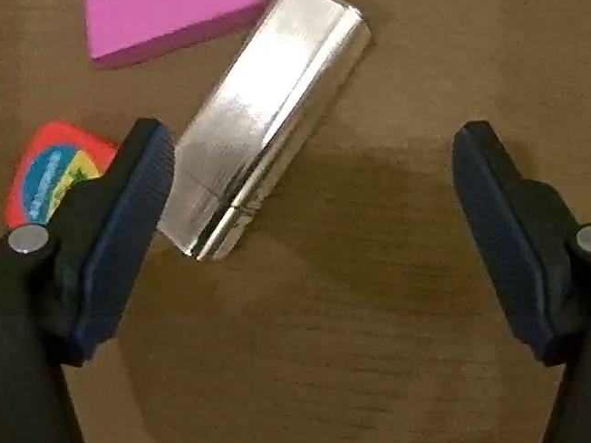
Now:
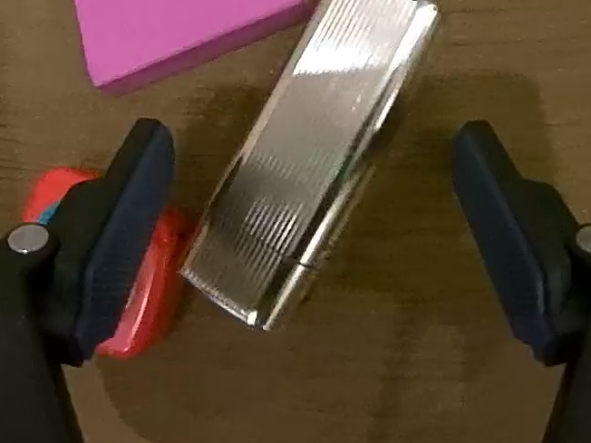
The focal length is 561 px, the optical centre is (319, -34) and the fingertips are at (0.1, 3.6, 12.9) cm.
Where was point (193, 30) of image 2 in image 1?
[174, 20]
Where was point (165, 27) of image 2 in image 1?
[151, 13]
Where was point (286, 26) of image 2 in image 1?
[246, 22]
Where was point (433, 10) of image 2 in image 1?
[357, 15]
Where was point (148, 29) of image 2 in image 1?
[140, 17]
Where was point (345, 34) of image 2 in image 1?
[285, 28]
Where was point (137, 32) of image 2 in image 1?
[131, 18]
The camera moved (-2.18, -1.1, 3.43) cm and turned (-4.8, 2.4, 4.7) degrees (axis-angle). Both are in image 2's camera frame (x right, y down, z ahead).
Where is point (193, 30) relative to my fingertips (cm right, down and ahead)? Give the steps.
Match in image 1: (174, 20)
Lens distortion: small
With the camera's turn undone = (174, 20) rotated by (4.8, -2.4, -4.7) degrees = (153, -14)
Shift in y = -14 − 30 = -44 px
Pixels from centre = -14 − (-34) = 20 px
Depth = (focal length × move down − pixels from centre × move ahead) / shift = (561 × (-1.1) − 20 × 3.43) / (-44) = (-617.1 − 68.6) / (-44) = -685.7 / (-44) = 15.6 cm
Right of the camera = (x − centre x) × depth / focal length = (193 − 319) × 15.6 / 561 = -3.5 cm
Down from the camera = (y − centre y) × depth / focal length = (30 − (-34)) × 15.6 / 561 = 1.8 cm
From the fingertips = (right, down, depth) − fingertips = (-3.5, 1.8, 15.6) − (0.1, 3.6, 12.9) = (-3.6, -1.8, 2.7) cm
Would the fingertips close on that exact spot? no
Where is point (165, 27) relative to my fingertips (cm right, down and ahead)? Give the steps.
Match in image 1: (151, 13)
Lens distortion: small
With the camera's turn undone = (151, 13) rotated by (4.8, -2.4, -4.7) degrees = (128, -19)
Shift in y = -19 − 27 = -46 px
Pixels from centre = -19 − (-34) = 15 px
Depth = (focal length × move down − pixels from centre × move ahead) / shift = (561 × (-1.1) − 15 × 3.43) / (-46) = (-617.1 − 51.45) / (-46) = -668.55 / (-46) = 14.5 cm
Right of the camera = (x − centre x) × depth / focal length = (165 − 319) × 14.5 / 561 = -4.0 cm
Down from the camera = (y − centre y) × depth / focal length = (27 − (-34)) × 14.5 / 561 = 1.6 cm
From the fingertips = (right, down, depth) − fingertips = (-4.0, 1.6, 14.5) − (0.1, 3.6, 12.9) = (-4.1, -2.0, 1.6) cm
Would the fingertips close on that exact spot? no
